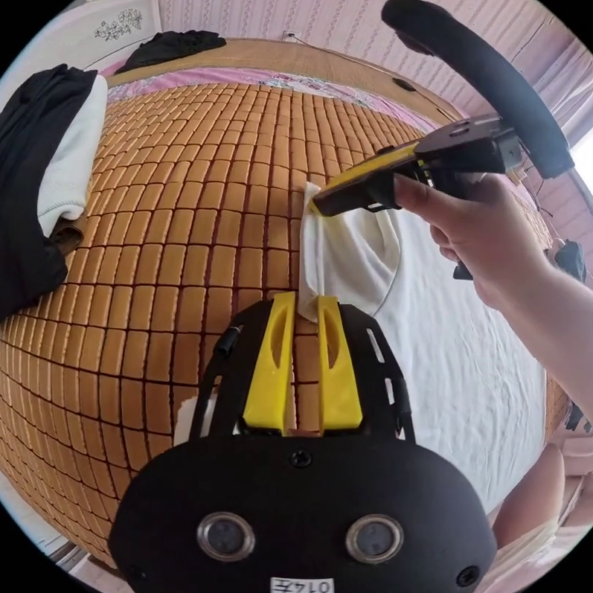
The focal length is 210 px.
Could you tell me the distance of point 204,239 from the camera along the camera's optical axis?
19.1 cm

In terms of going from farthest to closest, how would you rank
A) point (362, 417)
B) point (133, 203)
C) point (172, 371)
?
point (133, 203) → point (172, 371) → point (362, 417)

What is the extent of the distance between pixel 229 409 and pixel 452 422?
0.261 metres

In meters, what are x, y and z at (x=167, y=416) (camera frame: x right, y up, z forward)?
(-0.106, -0.096, 0.136)

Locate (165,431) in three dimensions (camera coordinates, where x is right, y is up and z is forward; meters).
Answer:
(-0.108, -0.109, 0.131)

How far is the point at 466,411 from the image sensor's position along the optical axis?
183 millimetres

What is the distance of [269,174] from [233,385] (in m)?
0.250

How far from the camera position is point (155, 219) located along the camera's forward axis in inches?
7.33

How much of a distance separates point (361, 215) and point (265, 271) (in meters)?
0.133

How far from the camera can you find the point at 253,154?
0.801 feet

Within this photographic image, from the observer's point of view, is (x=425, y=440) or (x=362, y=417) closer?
(x=362, y=417)

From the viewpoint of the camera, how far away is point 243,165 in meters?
0.231

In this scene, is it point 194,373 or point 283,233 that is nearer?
point 194,373

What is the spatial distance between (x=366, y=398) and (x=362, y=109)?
609 millimetres

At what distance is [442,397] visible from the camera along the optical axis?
7.28 inches

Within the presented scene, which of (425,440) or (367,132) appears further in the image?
(367,132)

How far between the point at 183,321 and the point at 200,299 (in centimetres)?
2.4

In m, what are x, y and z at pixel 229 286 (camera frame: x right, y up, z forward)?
(-0.060, 0.009, 0.183)

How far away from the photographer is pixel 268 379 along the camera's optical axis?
0.073 metres

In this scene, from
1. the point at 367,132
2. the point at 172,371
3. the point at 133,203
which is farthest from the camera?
the point at 367,132

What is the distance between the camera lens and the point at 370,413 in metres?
0.060

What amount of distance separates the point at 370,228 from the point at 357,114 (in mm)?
373

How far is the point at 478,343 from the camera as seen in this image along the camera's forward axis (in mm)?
218
